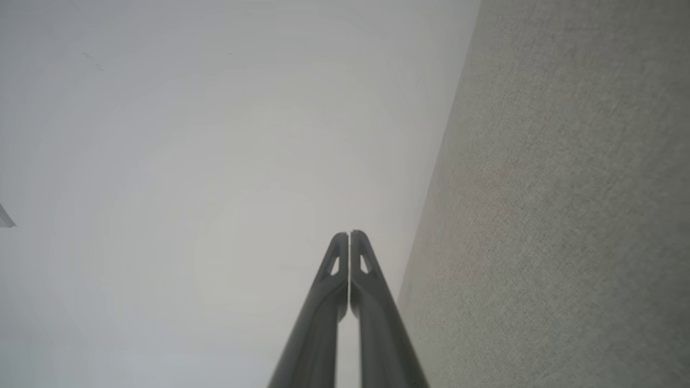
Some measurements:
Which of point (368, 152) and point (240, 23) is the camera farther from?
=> point (368, 152)
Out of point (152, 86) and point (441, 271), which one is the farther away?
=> point (152, 86)
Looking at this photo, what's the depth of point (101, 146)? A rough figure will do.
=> ~0.51 m
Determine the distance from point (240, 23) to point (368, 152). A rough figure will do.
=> ~0.33 m
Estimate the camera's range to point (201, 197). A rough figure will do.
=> ~0.58 m
